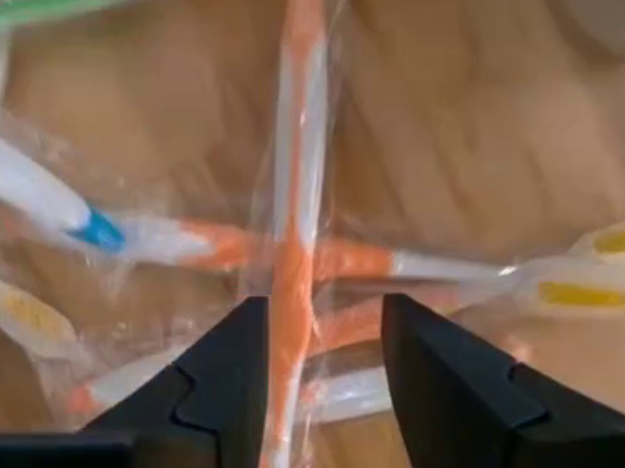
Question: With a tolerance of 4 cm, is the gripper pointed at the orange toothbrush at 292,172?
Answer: Yep

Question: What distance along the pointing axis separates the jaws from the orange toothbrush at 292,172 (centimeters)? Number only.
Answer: 5.0

